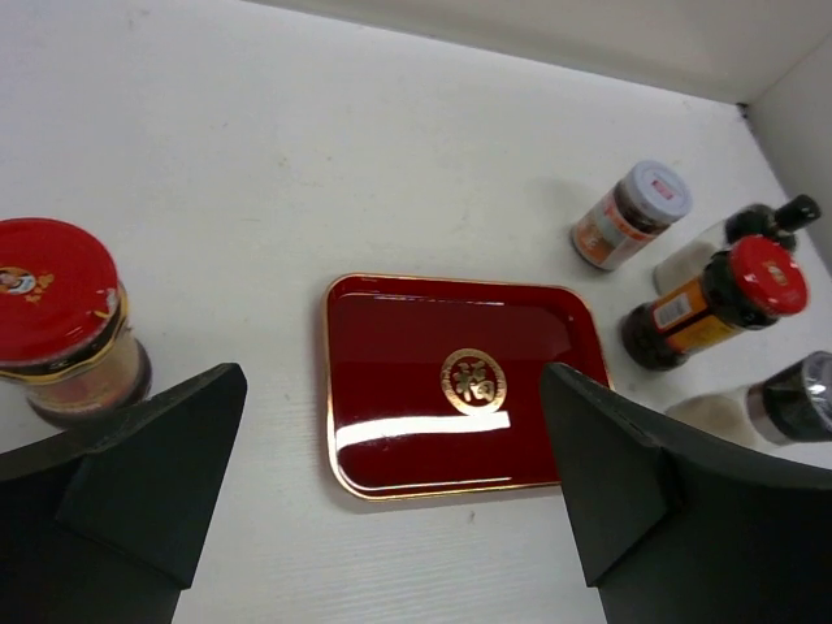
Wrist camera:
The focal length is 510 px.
- tool tip to the bottle seen at x=778, y=224 (centimeters): 42.7
- the red tray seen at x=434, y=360 forward separation from fingertips along the gripper's axis (centimeters): 14.6
- gripper lateral delta to the red tray (centimeters; count right as positive): 2.7
